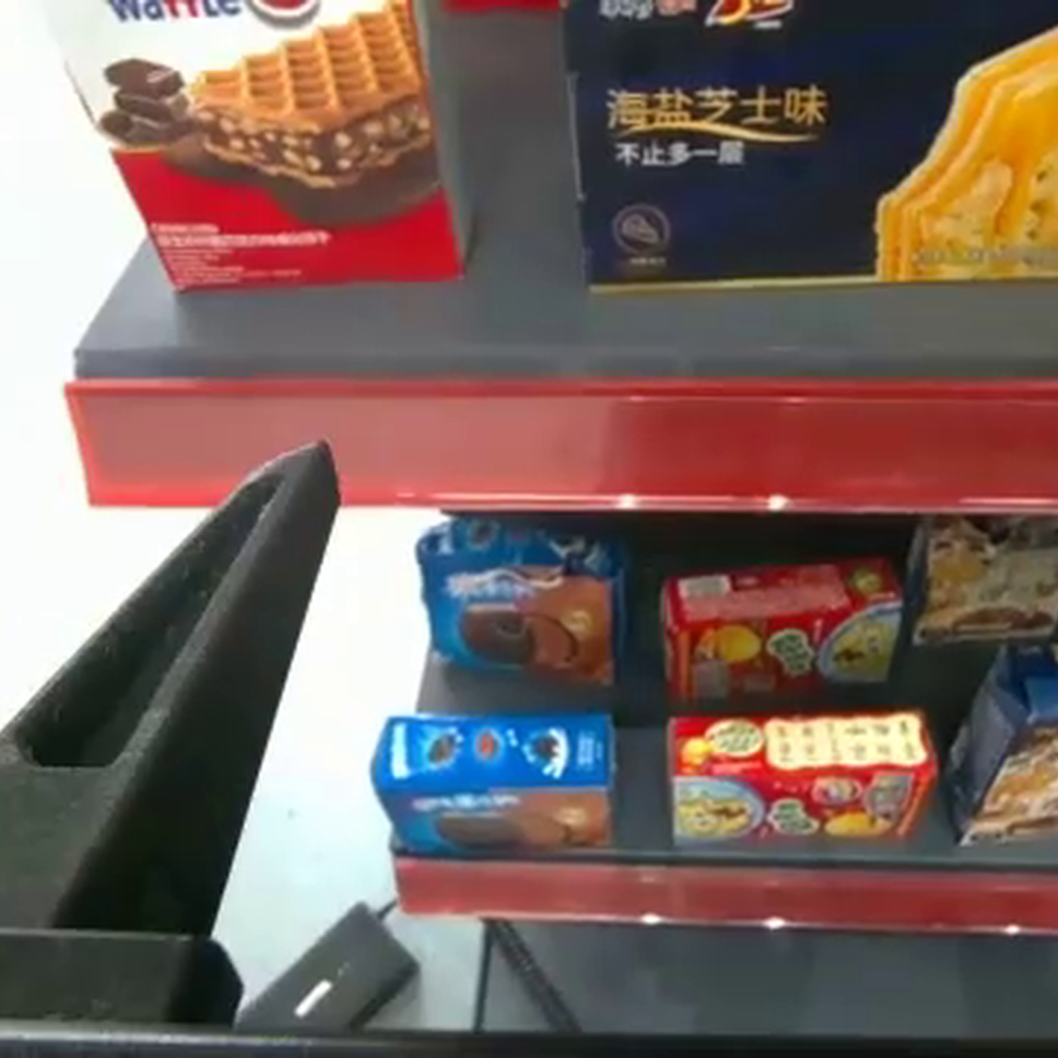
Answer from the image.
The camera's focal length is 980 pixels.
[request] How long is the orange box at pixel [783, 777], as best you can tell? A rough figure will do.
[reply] 15 cm
